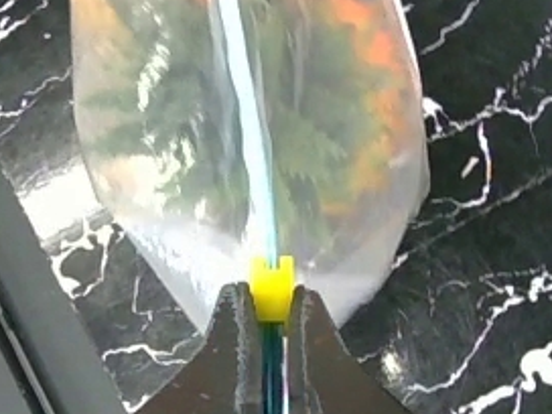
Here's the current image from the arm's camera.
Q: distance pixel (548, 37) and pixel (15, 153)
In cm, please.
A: Best guess: 27.0cm.
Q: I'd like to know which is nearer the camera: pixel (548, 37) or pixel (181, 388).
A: Pixel (181, 388) is nearer the lens.
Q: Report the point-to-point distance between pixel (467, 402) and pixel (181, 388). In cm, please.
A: Approximately 29.6cm.
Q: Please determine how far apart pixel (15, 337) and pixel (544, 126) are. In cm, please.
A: About 27.6cm.
